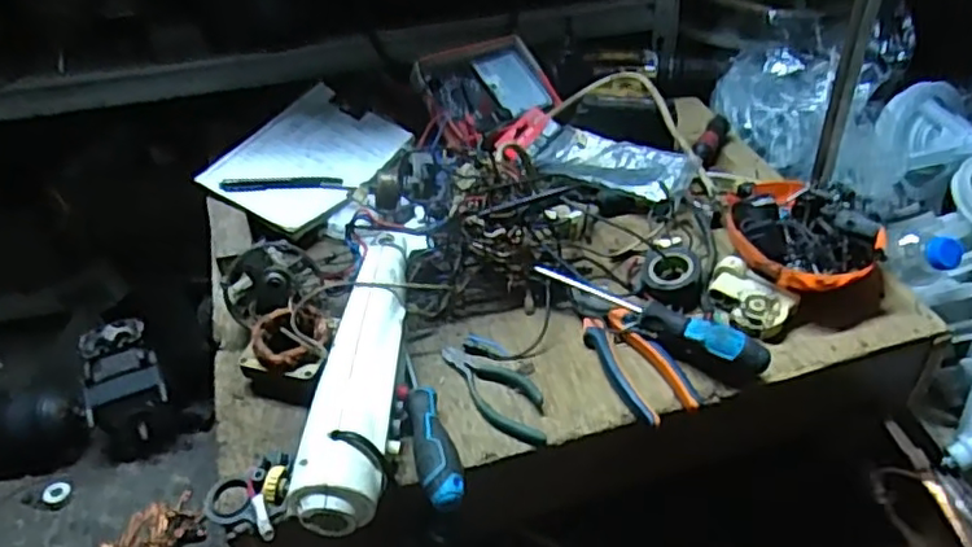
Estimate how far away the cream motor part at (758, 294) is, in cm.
70.1
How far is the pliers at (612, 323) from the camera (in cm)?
67.2
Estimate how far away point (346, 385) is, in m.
0.608
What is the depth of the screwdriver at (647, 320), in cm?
67.6
